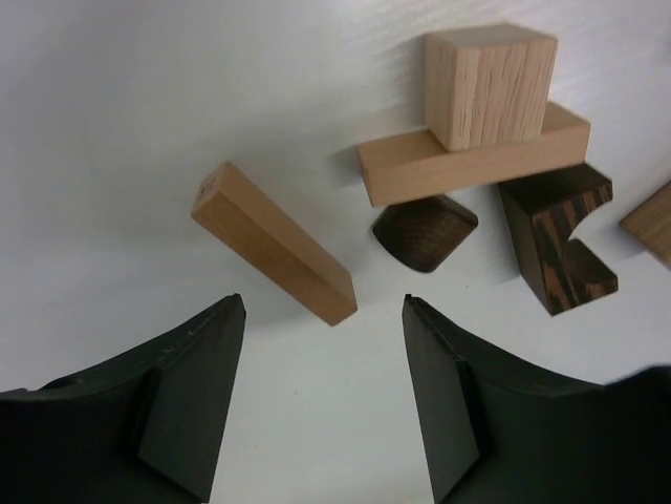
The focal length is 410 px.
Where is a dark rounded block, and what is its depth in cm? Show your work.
Pixel: (424, 231)
Endpoints: (394, 256), (449, 199)
Apparent span = sqrt((449 - 394)**2 + (256 - 199)**2) = 79 px
True span ~ 3.1 cm
Distance from the camera = focal length * true span / apparent span = 410 * 3.1 / 79 = 16.1 cm
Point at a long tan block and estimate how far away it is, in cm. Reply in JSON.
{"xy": [273, 243], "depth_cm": 14.5}
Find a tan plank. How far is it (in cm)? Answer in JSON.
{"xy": [472, 159], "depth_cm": 13.3}
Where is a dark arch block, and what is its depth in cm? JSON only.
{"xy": [556, 236], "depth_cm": 15.1}
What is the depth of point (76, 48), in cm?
12.3
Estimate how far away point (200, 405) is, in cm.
10.6
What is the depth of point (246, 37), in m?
0.126
